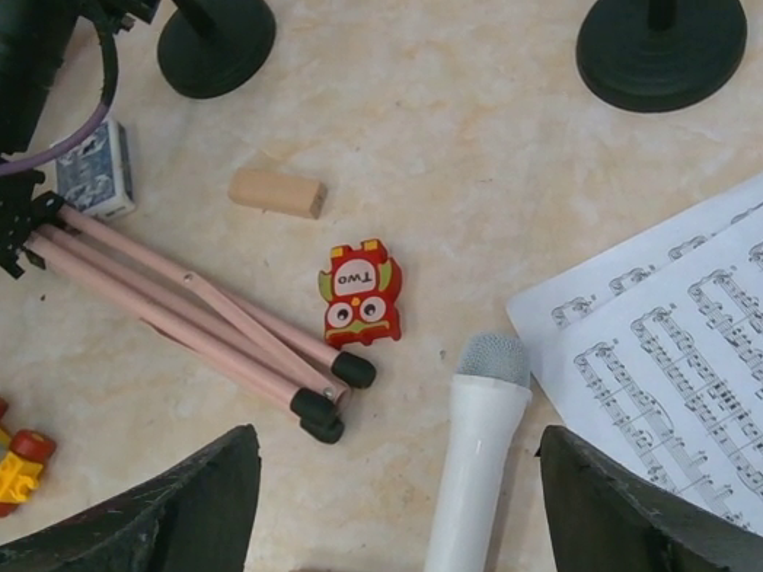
Question: If the red owl toy were knocked directly away from the white microphone, would it slide toward the right or left edge of the picture?
Answer: left

Question: Shifting my gaze from the white microphone to the red owl toy in this shot, do my eyes move right or left?
Answer: left

Question: Printing this photo line by line beginning at the top, would the red owl toy start printing later than the white microphone?
Answer: no

